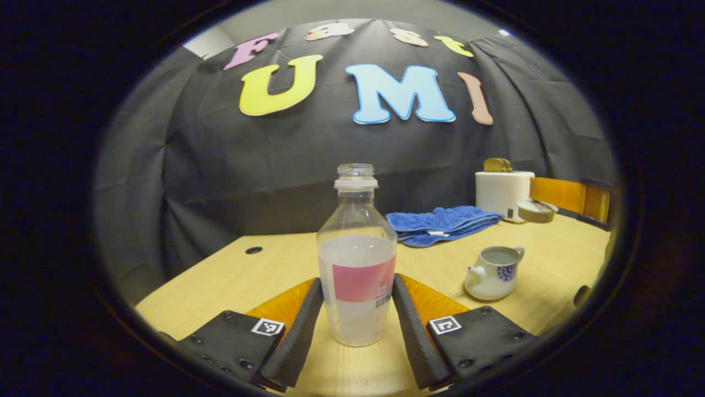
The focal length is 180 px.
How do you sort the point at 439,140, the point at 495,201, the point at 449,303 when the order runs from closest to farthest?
the point at 449,303 → the point at 495,201 → the point at 439,140

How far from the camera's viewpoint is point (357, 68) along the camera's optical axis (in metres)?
0.471

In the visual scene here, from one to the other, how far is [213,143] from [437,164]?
2.710 feet

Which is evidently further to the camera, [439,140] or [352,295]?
[439,140]

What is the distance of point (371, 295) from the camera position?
0.336 ft

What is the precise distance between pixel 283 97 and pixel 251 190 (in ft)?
1.264

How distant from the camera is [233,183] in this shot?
0.518 metres

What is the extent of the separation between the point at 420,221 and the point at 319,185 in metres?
0.325

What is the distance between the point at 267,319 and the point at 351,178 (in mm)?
108

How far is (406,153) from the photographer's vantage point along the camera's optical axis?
0.529m

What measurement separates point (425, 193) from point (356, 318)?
1.719ft

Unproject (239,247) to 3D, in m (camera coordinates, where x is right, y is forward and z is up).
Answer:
(-0.376, 0.479, -0.171)

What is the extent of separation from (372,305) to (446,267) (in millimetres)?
227

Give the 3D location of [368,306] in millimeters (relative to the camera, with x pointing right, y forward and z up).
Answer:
(11, 104, -84)

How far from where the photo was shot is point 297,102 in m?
0.485

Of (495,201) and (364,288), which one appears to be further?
(495,201)

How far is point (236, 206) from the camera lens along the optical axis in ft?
1.765

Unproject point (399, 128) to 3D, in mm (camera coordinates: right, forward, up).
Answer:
(153, 515, 270)

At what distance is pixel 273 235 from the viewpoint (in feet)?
1.878

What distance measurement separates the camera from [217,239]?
55.6 centimetres

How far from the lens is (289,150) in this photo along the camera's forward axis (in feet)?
1.679

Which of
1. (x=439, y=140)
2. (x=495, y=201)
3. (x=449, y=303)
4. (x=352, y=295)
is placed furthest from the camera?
(x=439, y=140)

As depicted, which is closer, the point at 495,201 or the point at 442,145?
the point at 495,201
